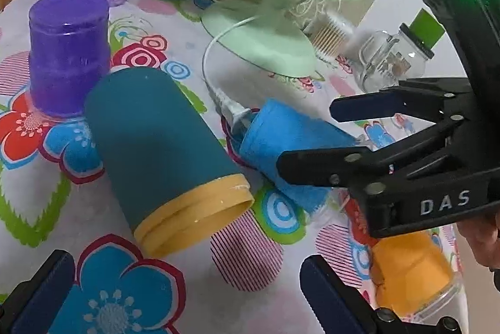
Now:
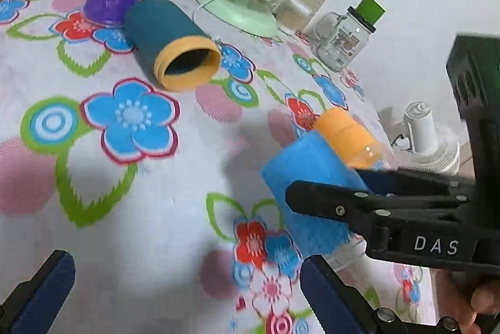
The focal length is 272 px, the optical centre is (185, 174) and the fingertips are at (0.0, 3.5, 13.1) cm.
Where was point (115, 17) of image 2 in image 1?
[71, 105]
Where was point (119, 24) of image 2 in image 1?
[81, 114]
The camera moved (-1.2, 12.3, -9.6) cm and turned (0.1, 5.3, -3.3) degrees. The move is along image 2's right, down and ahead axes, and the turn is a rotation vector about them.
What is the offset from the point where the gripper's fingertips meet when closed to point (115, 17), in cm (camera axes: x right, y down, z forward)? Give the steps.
Match in image 1: (71, 105)
Lens distortion: too large to triangulate
Depth by eye ≈ 25.9 cm
Right of the camera ≈ -7.8 cm
Down from the camera ≈ -17.5 cm
From the fingertips = (right, down, depth) − fingertips = (-7.8, -17.5, 25.9) − (0.0, 3.5, 13.1) = (-7.8, -21.0, 12.8) cm
Between the fingers? no
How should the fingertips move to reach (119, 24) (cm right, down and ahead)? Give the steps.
Match in image 1: (81, 114)
Lens distortion: too large to triangulate
Depth by eye ≈ 26.9 cm
Right of the camera ≈ -7.5 cm
Down from the camera ≈ -17.0 cm
From the fingertips = (right, down, depth) − fingertips = (-7.5, -17.0, 26.9) − (0.0, 3.5, 13.1) = (-7.5, -20.5, 13.8) cm
Between the fingers? no
